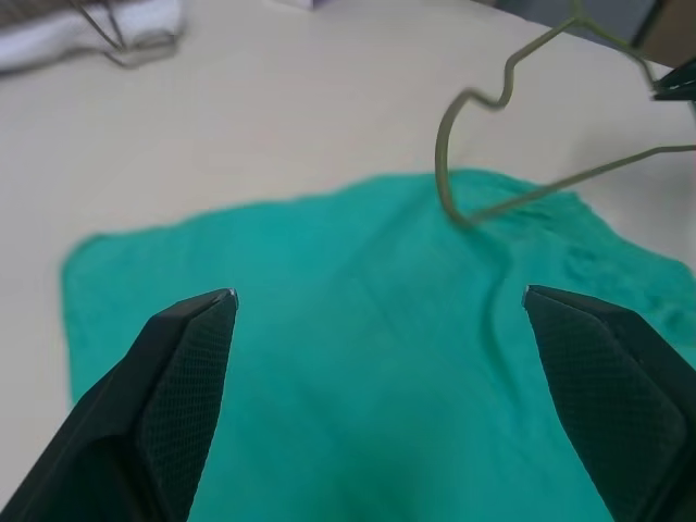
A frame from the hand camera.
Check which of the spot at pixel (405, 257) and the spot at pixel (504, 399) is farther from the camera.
The spot at pixel (405, 257)

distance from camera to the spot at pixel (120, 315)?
Approx. 22.5 cm

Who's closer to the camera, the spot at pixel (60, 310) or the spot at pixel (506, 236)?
The spot at pixel (60, 310)

